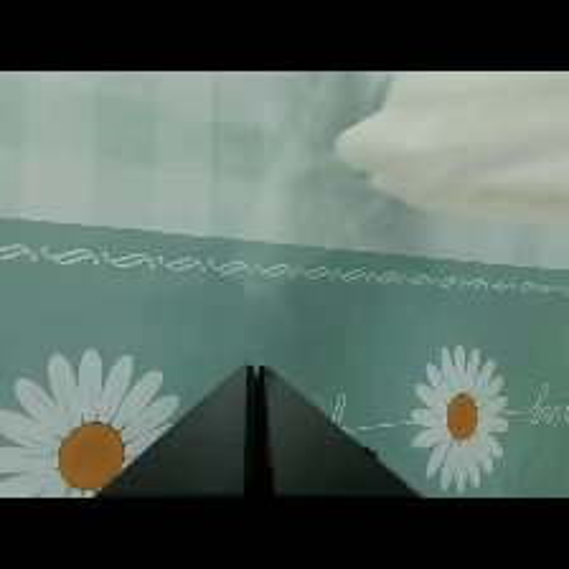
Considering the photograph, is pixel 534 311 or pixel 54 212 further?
pixel 534 311

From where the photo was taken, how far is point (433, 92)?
0.505 m

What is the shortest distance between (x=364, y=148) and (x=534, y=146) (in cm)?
21.6

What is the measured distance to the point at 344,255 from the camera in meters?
0.446

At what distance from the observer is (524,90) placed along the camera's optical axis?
572 millimetres

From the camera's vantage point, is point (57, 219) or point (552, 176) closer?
point (57, 219)

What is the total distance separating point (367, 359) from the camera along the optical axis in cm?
45.4

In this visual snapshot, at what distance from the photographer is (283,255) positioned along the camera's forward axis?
417 mm

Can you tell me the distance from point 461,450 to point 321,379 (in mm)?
159

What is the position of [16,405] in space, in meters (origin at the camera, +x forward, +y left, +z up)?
(0.320, 0.130, -0.058)

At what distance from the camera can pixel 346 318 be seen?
445mm

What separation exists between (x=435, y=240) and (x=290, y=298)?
15.3cm

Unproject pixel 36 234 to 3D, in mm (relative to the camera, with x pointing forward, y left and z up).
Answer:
(331, 124, 32)

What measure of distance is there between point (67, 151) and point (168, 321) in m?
0.113

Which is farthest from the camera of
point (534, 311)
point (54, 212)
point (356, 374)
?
point (534, 311)

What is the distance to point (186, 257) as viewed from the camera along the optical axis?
1.240 feet

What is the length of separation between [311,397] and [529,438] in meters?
0.253

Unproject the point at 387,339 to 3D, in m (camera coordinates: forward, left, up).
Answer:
(0.466, -0.093, -0.034)

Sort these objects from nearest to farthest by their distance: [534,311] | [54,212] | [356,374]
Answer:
[54,212]
[356,374]
[534,311]

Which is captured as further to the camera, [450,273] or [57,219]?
[450,273]

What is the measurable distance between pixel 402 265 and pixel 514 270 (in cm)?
14.0

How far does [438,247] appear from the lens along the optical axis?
1.641 ft

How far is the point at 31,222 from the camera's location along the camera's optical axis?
33.0 centimetres
